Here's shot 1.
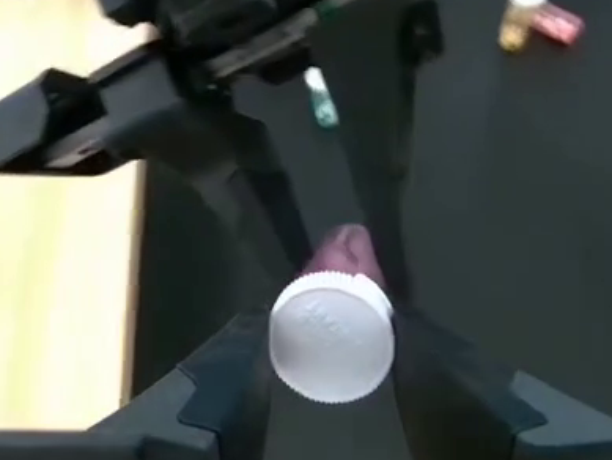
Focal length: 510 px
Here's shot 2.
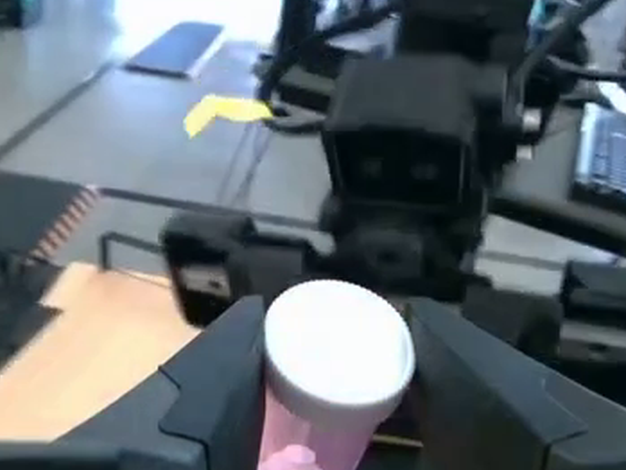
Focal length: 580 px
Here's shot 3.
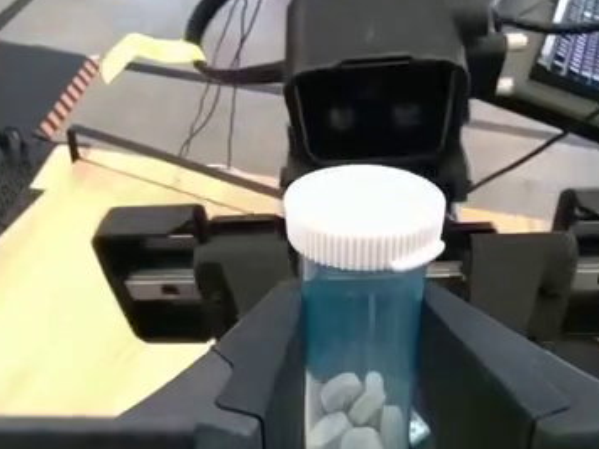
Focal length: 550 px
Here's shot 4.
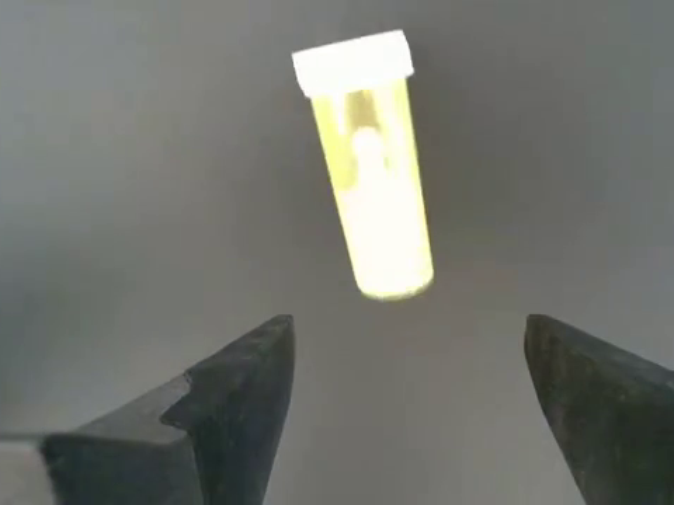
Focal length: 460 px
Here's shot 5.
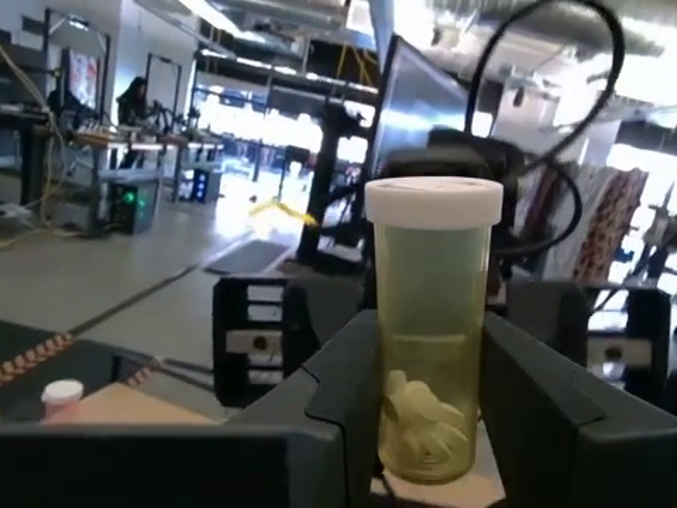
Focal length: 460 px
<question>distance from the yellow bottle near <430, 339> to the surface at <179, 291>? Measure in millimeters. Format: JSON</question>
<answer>{"value_mm": 3501}</answer>
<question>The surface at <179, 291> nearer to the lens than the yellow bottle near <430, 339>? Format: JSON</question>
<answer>{"value": false}</answer>
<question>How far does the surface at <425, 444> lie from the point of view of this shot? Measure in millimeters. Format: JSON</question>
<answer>{"value_mm": 88}</answer>
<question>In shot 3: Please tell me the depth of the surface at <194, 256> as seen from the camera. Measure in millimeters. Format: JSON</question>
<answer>{"value_mm": 169}</answer>
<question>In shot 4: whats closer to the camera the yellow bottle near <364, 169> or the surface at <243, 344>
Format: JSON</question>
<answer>{"value": "surface at <243, 344>"}</answer>
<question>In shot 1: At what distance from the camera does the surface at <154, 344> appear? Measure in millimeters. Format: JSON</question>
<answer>{"value_mm": 431}</answer>
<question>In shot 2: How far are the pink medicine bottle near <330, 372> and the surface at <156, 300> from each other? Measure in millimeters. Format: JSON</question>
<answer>{"value_mm": 376}</answer>
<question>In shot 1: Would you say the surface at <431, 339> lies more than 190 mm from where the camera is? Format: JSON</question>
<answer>{"value": false}</answer>
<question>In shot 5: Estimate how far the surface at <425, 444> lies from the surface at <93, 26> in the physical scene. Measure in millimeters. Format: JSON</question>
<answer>{"value_mm": 5380}</answer>
